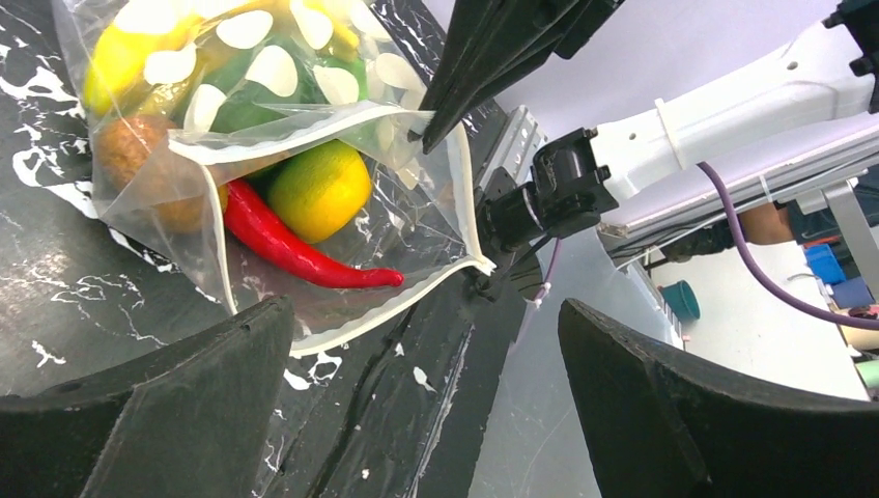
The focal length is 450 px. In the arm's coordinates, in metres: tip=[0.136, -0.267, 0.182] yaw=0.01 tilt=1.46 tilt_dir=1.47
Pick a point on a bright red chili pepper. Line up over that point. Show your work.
Bright red chili pepper: pixel (254, 223)
Going straight down, the gripper lands at: (212, 395)
Gap right in the image ≈ -0.010 m, after correcting for the viewing angle (in raw pixels, the point is right of the landing spot)
Gap up in the image ≈ 0.098 m
Image right, in the arm's axes = (cos(yaw), sin(yaw)) = (cos(0.01), sin(0.01)) = (1.000, 0.010)
Image up, in the arm's axes = (-sin(yaw), cos(yaw)) = (-0.010, 1.000)
Move = gap right * image right + gap up * image up = -0.010 * (1.000, 0.010) + 0.098 * (-0.010, 1.000) = (-0.011, 0.098) m
New position = tip + move = (0.136, -0.267) + (-0.011, 0.098) = (0.125, -0.169) m
Distance to move = sqrt((-0.011)^2 + 0.098^2) = 0.099 m
Lined up to begin with (within 0.02 m)? 0.099 >= 0.02, so no
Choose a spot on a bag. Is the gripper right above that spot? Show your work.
Bag: pixel (236, 88)
Going straight down, the gripper lands at: (212, 395)
Gap right in the image ≈ -0.062 m, after correcting for the viewing angle (in raw pixels, the point is right of the landing spot)
Gap up in the image ≈ 0.105 m
Image right, in the arm's axes = (cos(yaw), sin(yaw)) = (cos(0.01), sin(0.01)) = (1.000, 0.010)
Image up, in the arm's axes = (-sin(yaw), cos(yaw)) = (-0.010, 1.000)
Move = gap right * image right + gap up * image up = -0.062 * (1.000, 0.010) + 0.105 * (-0.010, 1.000) = (-0.063, 0.104) m
New position = tip + move = (0.136, -0.267) + (-0.063, 0.104) = (0.073, -0.163) m
Distance to move = sqrt((-0.063)^2 + 0.104^2) = 0.122 m
Lined up (within 0.02 m)? 0.122 >= 0.02, so no
